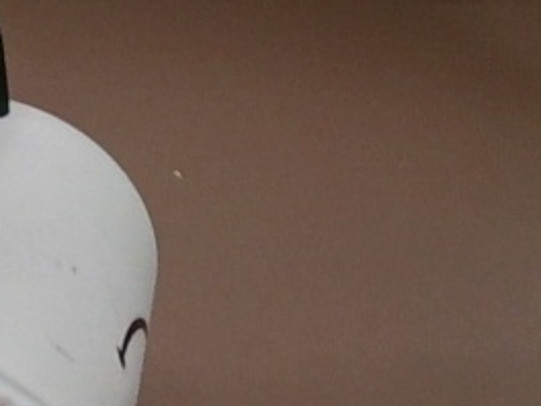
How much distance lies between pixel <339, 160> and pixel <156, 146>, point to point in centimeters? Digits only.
10.9
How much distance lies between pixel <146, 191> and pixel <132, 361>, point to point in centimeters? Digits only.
27.8
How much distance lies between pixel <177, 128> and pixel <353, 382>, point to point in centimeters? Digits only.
16.4
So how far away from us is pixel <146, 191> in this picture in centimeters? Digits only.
41.8
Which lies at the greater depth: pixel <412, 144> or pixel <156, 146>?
pixel <412, 144>
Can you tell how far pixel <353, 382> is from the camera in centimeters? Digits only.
42.9
